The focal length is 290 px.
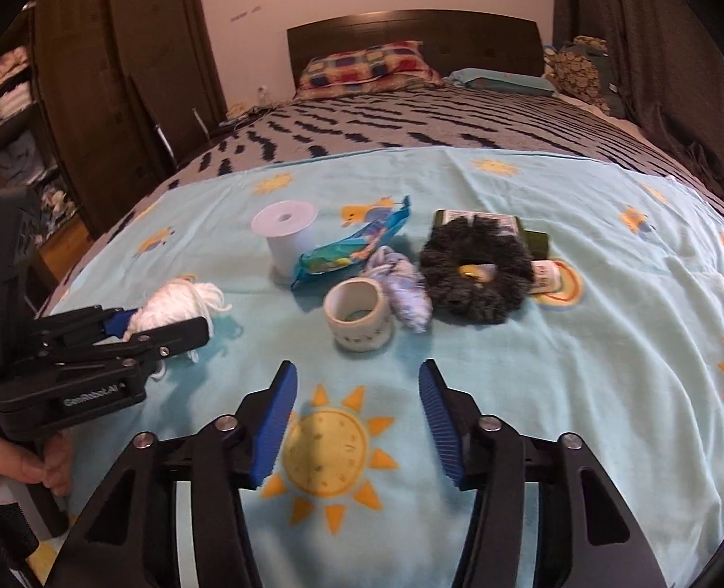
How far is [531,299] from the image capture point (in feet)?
0.509

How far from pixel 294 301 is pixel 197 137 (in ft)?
5.391

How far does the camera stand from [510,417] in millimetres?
110

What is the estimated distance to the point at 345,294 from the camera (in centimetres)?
15.8

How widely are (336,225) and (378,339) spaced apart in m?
0.136

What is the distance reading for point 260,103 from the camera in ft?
4.873

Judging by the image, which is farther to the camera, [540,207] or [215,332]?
[540,207]

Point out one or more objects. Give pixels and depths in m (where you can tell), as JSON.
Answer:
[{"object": "tape roll", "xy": [360, 316]}, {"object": "green box", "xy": [537, 244], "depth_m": 0.169}, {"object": "scrunchie", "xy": [480, 274], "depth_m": 0.157}, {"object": "pale blue cloth scrap", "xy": [404, 293], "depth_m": 0.152}]

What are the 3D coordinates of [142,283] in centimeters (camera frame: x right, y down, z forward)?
(-23.0, -1.2, 24.5)

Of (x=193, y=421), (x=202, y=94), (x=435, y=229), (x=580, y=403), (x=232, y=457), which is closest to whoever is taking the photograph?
(x=232, y=457)

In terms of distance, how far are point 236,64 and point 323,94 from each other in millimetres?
865

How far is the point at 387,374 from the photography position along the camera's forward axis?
0.463ft

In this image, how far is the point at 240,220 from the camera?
0.983ft

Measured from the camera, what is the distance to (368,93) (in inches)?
42.84

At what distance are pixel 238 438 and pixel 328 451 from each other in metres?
0.058

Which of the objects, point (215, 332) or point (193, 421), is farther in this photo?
point (215, 332)

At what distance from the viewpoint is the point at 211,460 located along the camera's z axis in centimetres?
5.8

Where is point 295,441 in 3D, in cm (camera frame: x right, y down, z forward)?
(-3.1, 6.8, 12.1)
